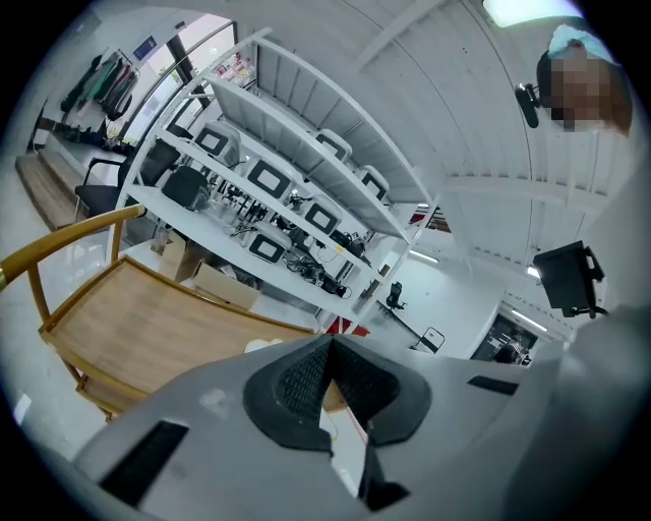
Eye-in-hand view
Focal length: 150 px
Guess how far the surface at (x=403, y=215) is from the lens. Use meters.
Close to 1.681 meters.

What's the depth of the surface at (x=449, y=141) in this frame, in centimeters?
Depth: 132.8 centimeters.

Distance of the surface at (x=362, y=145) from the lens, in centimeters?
The surface at (x=362, y=145) sits about 111.7 centimeters away.

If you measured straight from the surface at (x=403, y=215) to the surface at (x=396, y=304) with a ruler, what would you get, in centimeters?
Close to 359.5 centimeters.

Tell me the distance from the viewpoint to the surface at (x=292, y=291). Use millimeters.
That's 1013 millimeters.

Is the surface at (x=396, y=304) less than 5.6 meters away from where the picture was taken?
yes

